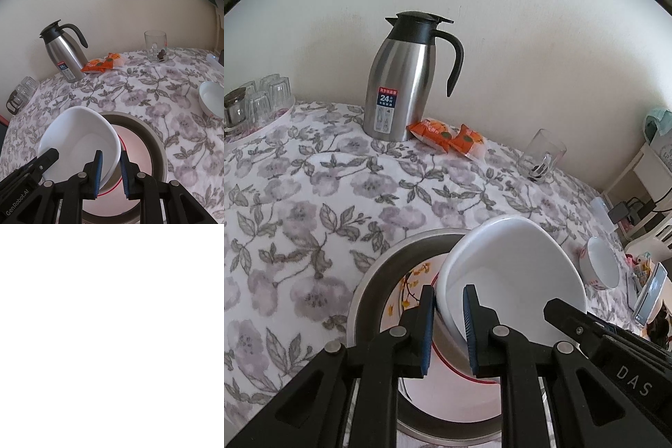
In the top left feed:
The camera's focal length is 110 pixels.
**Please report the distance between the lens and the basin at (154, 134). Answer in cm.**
18.6 cm

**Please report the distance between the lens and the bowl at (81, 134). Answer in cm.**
16.8 cm

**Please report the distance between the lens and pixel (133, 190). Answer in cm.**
5.9 cm

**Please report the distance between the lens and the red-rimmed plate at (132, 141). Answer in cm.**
19.5 cm

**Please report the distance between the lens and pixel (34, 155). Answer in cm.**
31.7 cm

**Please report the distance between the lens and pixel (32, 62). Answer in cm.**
51.9 cm

